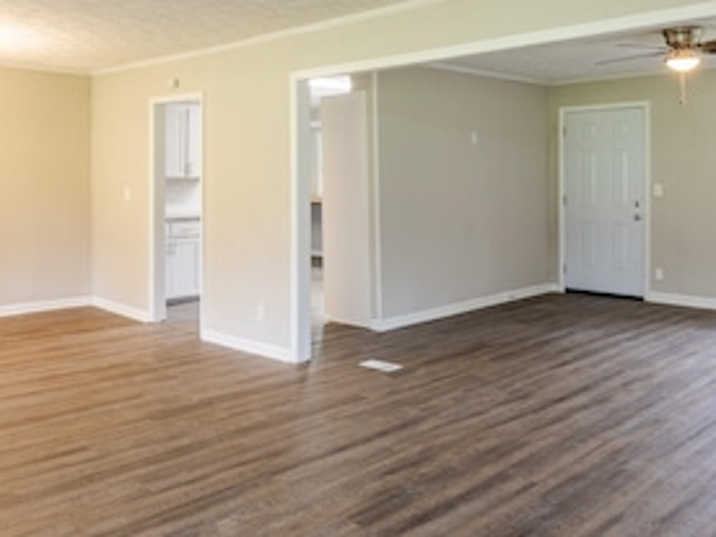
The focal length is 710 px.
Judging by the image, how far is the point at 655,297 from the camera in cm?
812

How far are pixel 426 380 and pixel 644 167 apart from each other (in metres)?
4.47

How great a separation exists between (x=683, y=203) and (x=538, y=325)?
2385mm

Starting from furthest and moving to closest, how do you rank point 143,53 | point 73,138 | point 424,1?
point 73,138 > point 143,53 > point 424,1

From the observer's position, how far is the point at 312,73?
518 cm

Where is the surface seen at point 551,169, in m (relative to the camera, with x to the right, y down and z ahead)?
(2.36, -1.24, 8.69)

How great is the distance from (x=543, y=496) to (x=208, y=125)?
4240mm

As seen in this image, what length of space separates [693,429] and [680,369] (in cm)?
130

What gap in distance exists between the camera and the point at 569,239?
8747mm

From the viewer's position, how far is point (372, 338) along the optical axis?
642 centimetres

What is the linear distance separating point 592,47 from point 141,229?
464 cm

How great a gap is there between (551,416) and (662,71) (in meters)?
4.89

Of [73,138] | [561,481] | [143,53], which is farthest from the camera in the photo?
[73,138]

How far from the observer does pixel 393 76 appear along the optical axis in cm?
661

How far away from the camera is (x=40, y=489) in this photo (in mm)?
3397

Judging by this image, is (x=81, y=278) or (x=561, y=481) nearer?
(x=561, y=481)

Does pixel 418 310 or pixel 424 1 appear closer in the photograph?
pixel 424 1

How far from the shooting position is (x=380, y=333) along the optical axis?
6.63 m

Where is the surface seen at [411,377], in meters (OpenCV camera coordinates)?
(0.38, 0.75, 5.21)

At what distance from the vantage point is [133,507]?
10.6ft

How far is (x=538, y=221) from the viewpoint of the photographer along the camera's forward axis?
854 centimetres

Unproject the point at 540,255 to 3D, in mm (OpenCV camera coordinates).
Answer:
(2190, -197, 8625)

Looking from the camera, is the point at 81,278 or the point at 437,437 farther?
the point at 81,278
